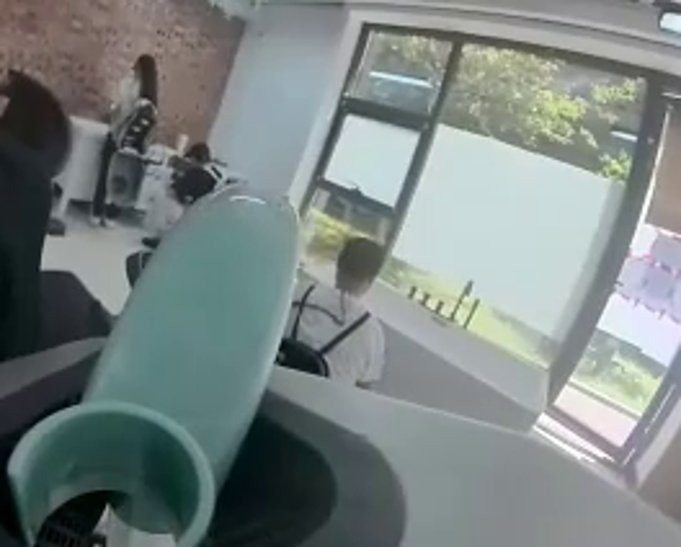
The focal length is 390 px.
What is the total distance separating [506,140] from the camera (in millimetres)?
4924

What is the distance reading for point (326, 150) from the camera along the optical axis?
19.547ft

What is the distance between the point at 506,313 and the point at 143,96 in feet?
16.63

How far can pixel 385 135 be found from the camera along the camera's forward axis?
218.44 inches

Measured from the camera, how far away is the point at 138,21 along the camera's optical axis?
4.18 m

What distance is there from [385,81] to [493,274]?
2918mm

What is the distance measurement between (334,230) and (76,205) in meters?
3.75

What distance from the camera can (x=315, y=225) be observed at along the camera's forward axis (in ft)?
20.35

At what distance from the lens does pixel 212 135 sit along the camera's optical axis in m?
6.46

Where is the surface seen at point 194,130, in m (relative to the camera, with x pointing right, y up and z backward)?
(-2.376, 2.391, -6.110)

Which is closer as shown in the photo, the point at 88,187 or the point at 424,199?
the point at 88,187

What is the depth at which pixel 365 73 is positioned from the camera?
18.358ft

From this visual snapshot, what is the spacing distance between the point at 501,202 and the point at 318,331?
12.187ft

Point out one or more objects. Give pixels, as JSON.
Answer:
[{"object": "handle", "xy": [189, 323]}]

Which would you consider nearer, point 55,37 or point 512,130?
point 55,37

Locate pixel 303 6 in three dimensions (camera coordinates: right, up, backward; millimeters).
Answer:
(-283, 4120, -5407)

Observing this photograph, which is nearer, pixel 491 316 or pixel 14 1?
pixel 14 1

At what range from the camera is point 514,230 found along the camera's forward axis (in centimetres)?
502.0
